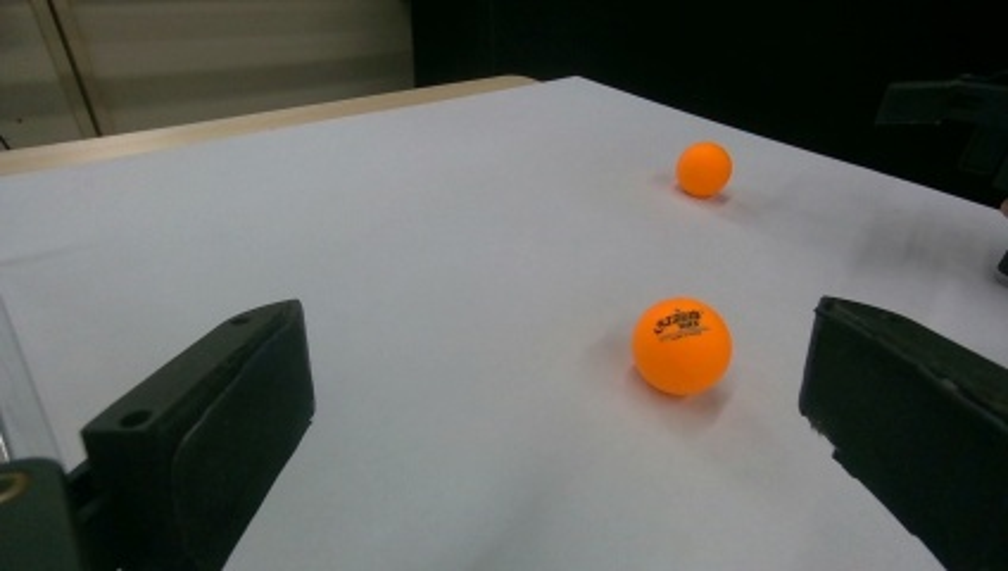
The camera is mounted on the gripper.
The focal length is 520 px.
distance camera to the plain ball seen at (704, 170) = 37.4cm
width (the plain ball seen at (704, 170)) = 4.0cm
